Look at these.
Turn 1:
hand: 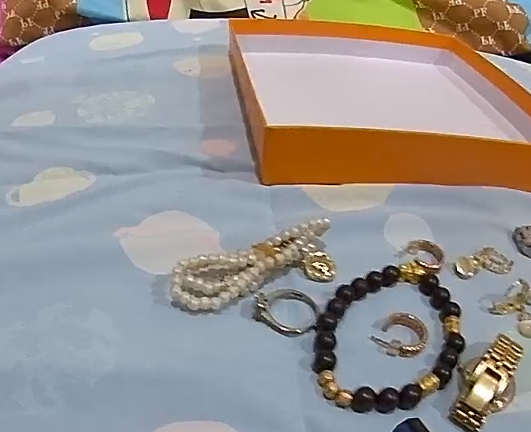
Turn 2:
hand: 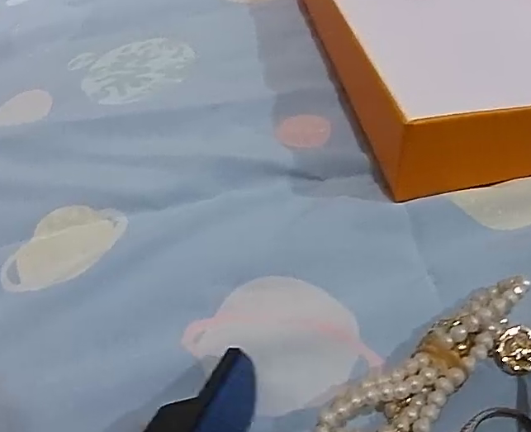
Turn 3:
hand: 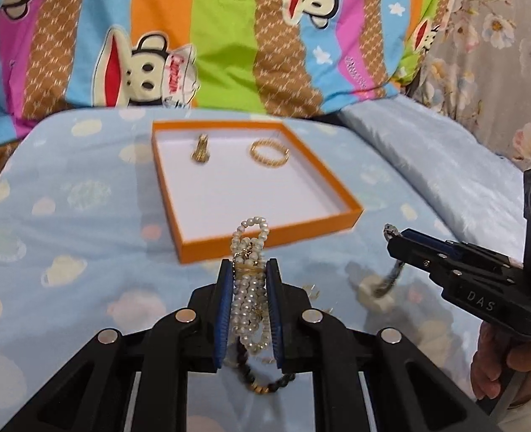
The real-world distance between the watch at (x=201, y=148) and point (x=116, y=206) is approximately 141 millimetres.
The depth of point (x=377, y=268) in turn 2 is 141 millimetres.
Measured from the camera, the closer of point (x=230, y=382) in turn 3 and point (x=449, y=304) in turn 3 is point (x=230, y=382) in turn 3.
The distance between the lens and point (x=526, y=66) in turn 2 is 200 millimetres.
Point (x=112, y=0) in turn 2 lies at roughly 268 millimetres from the camera.
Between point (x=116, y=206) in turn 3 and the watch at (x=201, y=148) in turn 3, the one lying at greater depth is the watch at (x=201, y=148) in turn 3.
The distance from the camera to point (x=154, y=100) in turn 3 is 412 millimetres.
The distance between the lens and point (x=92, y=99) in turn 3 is 362 millimetres.
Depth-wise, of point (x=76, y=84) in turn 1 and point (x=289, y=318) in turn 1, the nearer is point (x=289, y=318) in turn 1.
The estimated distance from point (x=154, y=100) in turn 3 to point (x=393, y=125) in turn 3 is 553 millimetres.
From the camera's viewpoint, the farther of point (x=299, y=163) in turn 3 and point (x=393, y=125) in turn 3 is point (x=393, y=125) in turn 3.
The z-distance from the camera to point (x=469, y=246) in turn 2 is 141 millimetres.
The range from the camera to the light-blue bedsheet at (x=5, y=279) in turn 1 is 178 millimetres.
